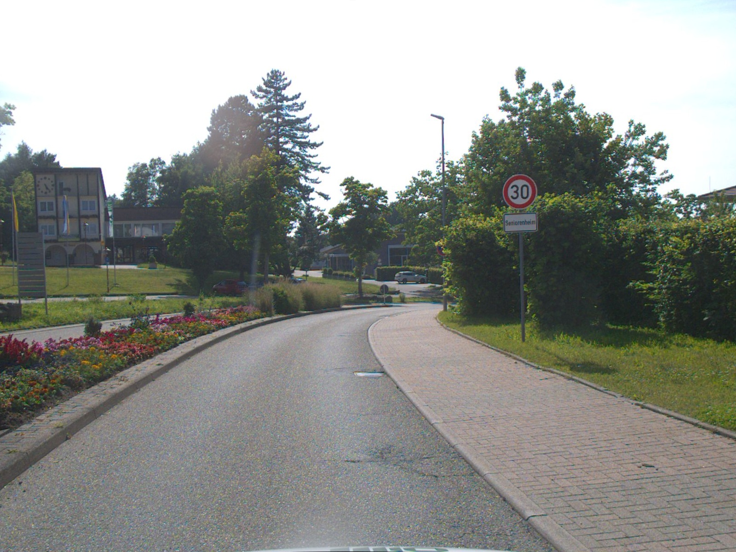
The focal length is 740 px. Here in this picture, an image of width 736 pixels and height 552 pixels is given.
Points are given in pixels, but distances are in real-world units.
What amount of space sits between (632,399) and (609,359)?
9.50 ft

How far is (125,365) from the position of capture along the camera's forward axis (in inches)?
434

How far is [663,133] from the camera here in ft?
90.6

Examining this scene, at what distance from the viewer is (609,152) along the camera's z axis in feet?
92.2

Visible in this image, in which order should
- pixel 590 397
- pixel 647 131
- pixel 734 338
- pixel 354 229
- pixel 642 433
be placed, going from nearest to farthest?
pixel 642 433 < pixel 590 397 < pixel 734 338 < pixel 647 131 < pixel 354 229

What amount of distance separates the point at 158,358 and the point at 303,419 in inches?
229

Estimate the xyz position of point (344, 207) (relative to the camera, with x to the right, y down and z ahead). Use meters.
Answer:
(-1.83, -5.14, 58.37)

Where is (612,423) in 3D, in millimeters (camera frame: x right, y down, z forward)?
(2312, 1333, 7101)

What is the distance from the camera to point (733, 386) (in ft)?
28.1

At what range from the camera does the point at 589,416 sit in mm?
7486

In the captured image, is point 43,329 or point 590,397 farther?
point 43,329

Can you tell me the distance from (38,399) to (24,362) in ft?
5.93

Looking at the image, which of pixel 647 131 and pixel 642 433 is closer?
pixel 642 433

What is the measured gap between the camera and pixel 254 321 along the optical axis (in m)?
24.7

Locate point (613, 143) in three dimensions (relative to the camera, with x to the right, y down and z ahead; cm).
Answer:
(926, -474, 2820)

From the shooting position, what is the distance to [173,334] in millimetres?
15925

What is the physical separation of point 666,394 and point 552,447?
2.43 metres

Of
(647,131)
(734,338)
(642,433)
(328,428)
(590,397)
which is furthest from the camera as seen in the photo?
(647,131)

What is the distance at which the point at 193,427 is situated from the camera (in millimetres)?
7659

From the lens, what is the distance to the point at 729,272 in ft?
45.0

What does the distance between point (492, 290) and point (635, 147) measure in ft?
28.8

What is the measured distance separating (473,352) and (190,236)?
55646 mm

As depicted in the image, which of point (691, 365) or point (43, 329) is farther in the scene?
point (43, 329)
